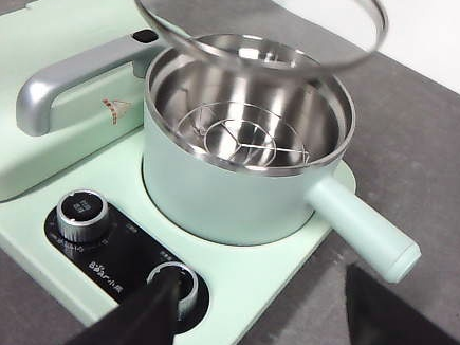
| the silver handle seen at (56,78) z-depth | 33.7 cm |
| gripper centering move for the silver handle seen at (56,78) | left by 14.4 cm, up by 0.9 cm |
